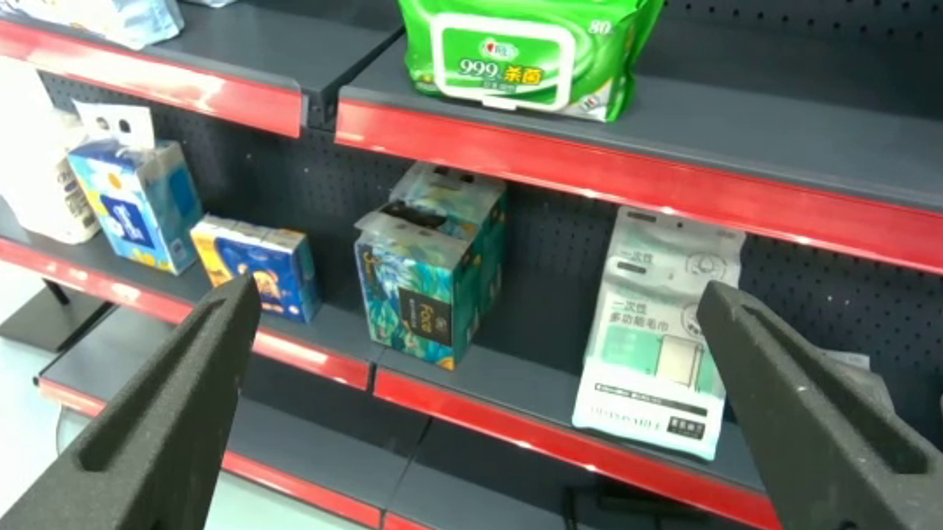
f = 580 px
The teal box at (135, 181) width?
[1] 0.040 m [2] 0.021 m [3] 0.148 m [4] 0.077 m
3
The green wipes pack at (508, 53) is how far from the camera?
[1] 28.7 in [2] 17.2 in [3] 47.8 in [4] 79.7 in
2
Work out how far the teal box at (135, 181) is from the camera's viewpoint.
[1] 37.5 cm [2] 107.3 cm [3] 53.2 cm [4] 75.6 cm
4
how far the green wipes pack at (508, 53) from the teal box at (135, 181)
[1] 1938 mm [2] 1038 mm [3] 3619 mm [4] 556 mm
4
